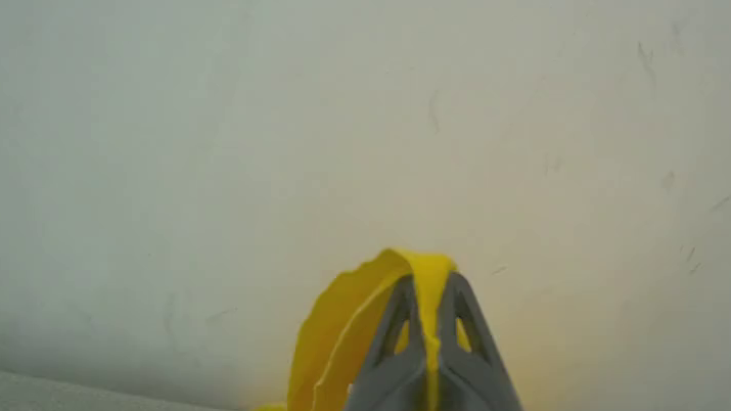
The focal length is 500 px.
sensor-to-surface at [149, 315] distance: 17 inches.
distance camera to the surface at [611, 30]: 12 inches.
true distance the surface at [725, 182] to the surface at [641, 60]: 5 inches.
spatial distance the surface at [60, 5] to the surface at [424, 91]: 8 inches.
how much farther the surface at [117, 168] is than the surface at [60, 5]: 2 inches.
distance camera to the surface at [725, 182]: 14 inches.
